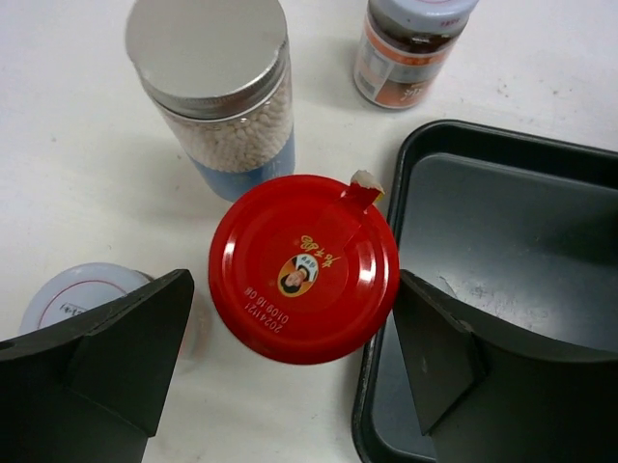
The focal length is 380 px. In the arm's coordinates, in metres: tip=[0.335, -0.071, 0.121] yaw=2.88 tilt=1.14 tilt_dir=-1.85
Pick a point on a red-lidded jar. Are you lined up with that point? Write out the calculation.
Red-lidded jar: pixel (303, 260)
Spot straight below the gripper: (290, 278)
Offset right in the picture ~ 0.004 m
Offset up in the picture ~ 0.003 m
Picture right, in the arm's axes = (cos(yaw), sin(yaw)) = (cos(2.88), sin(2.88)) = (-0.966, 0.259)
Picture up, in the arm's axes = (-sin(yaw), cos(yaw)) = (-0.259, -0.966)
Move = offset right * picture right + offset up * picture up = 0.004 * (-0.966, 0.259) + 0.003 * (-0.259, -0.966) = (-0.005, -0.002) m
New position = tip + move = (0.335, -0.071) + (-0.005, -0.002) = (0.330, -0.073) m
Length of the move = sqrt((-0.005)**2 + (-0.002)**2) = 0.005 m
Lined up (within 0.02 m)? 0.005 < 0.02, so yes
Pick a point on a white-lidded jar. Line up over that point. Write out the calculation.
White-lidded jar: pixel (210, 58)
Spot straight below the gripper: (290, 278)
Offset right in the picture ~ -0.028 m
Offset up in the picture ~ 0.072 m
Picture right, in the arm's axes = (cos(yaw), sin(yaw)) = (cos(2.88), sin(2.88)) = (-0.966, 0.259)
Picture up, in the arm's axes = (-sin(yaw), cos(yaw)) = (-0.259, -0.966)
Move = offset right * picture right + offset up * picture up = -0.028 * (-0.966, 0.259) + 0.072 * (-0.259, -0.966) = (0.008, -0.077) m
New position = tip + move = (0.335, -0.071) + (0.008, -0.077) = (0.343, -0.148) m
Length of the move = sqrt(0.008**2 + (-0.077)**2) = 0.077 m
Already lined up (within 0.02 m)? 0.077 >= 0.02, so no
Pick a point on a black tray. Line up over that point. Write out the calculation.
Black tray: pixel (503, 217)
Spot straight below the gripper: (290, 278)
Offset right in the picture ~ 0.155 m
Offset up in the picture ~ 0.061 m
Picture right, in the arm's axes = (cos(yaw), sin(yaw)) = (cos(2.88), sin(2.88)) = (-0.966, 0.259)
Picture up, in the arm's axes = (-sin(yaw), cos(yaw)) = (-0.259, -0.966)
Move = offset right * picture right + offset up * picture up = 0.155 * (-0.966, 0.259) + 0.061 * (-0.259, -0.966) = (-0.166, -0.019) m
New position = tip + move = (0.335, -0.071) + (-0.166, -0.019) = (0.169, -0.090) m
Length of the move = sqrt((-0.166)**2 + (-0.019)**2) = 0.167 m
Already lined up (within 0.02 m)? 0.167 >= 0.02, so no
